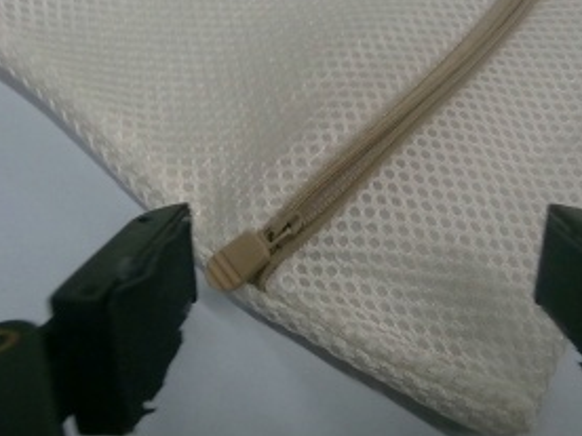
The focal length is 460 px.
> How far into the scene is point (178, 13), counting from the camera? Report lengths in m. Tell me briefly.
The distance between the lens and point (178, 13) is 0.155 m.
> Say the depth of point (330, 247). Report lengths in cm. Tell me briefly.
The distance between the lens and point (330, 247) is 12.0 cm.
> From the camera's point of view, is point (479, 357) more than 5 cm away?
yes
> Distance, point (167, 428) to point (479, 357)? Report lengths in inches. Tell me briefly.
Straight-line distance, point (167, 428) to point (479, 357): 3.1 in.
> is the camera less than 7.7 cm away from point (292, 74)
no
